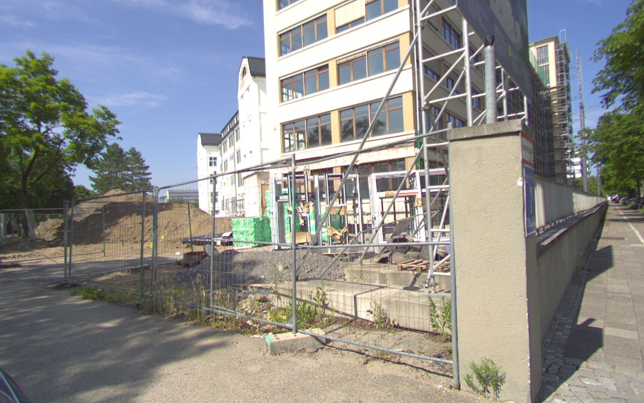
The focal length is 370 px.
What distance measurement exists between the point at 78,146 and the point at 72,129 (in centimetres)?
99

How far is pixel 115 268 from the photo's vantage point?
1207 cm

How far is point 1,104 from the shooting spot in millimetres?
20747

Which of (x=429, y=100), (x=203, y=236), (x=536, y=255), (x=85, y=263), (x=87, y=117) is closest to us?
(x=429, y=100)

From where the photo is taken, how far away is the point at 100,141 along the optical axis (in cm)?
2536

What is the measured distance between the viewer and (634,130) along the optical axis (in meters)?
20.2

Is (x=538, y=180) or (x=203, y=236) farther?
(x=203, y=236)

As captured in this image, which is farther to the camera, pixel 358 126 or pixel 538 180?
pixel 358 126

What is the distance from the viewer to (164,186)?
618 centimetres

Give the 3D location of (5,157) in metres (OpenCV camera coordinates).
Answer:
(-18.47, -2.49, 20.98)

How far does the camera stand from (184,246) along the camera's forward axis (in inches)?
692

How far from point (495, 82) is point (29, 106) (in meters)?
25.9

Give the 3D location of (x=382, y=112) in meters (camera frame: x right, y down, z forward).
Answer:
(0.78, -1.12, 4.87)

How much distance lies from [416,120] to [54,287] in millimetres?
21762

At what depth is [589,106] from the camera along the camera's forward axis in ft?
106

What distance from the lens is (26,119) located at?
2122cm

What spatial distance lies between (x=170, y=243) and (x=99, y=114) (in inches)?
438

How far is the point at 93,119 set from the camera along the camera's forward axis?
2214 cm

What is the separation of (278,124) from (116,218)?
14.6m

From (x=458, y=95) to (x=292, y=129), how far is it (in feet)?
96.6

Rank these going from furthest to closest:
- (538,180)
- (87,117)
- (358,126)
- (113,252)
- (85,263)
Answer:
(358,126)
(87,117)
(113,252)
(85,263)
(538,180)

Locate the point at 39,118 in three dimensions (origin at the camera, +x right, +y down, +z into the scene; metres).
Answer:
(-16.43, -4.70, 21.00)

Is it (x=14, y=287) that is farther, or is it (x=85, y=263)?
(x=85, y=263)
